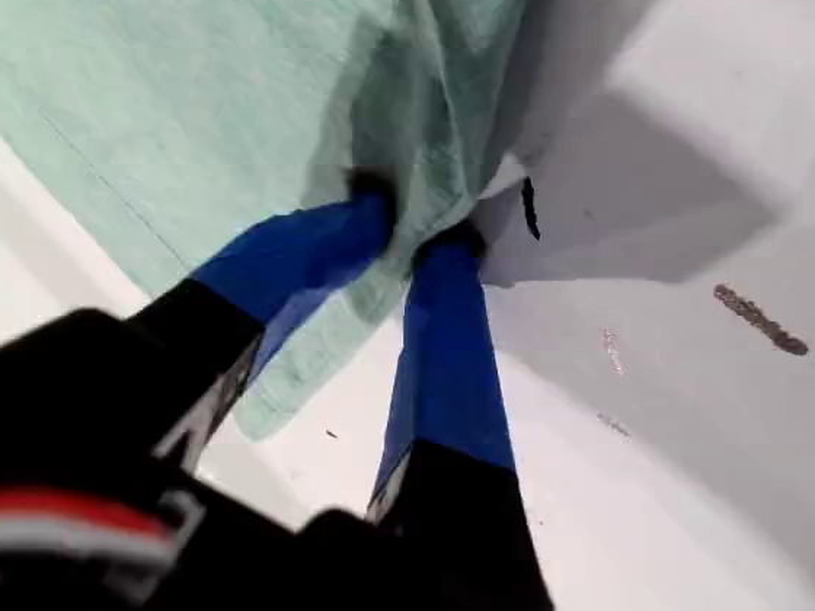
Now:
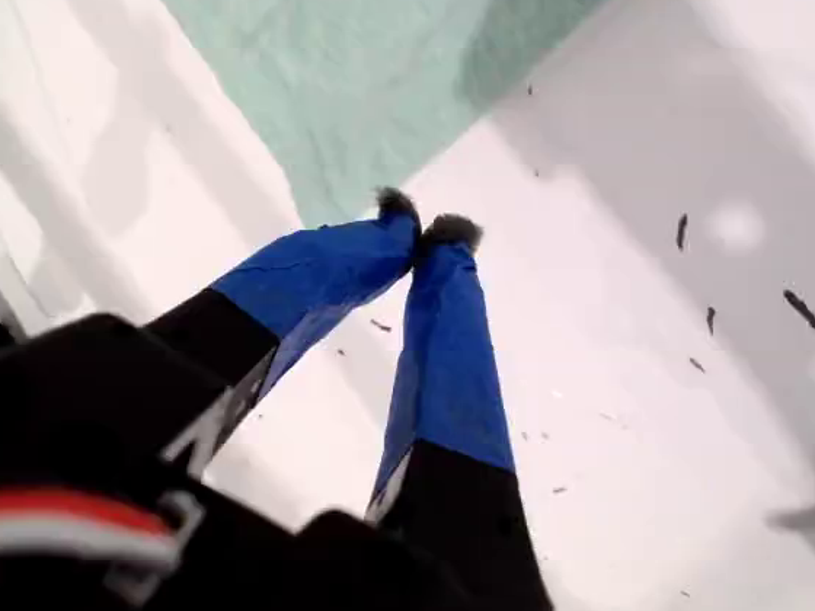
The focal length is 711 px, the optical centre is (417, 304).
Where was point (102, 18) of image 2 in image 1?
out of view
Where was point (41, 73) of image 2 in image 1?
out of view
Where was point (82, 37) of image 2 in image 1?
out of view
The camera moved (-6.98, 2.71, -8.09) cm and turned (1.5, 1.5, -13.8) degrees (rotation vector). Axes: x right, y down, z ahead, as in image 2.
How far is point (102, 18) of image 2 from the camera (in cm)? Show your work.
Match in image 1: out of view, so can't triangulate
Depth ≈ 37.9 cm
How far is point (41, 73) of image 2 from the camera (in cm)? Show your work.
Match in image 1: out of view, so can't triangulate
Depth ≈ 43.6 cm
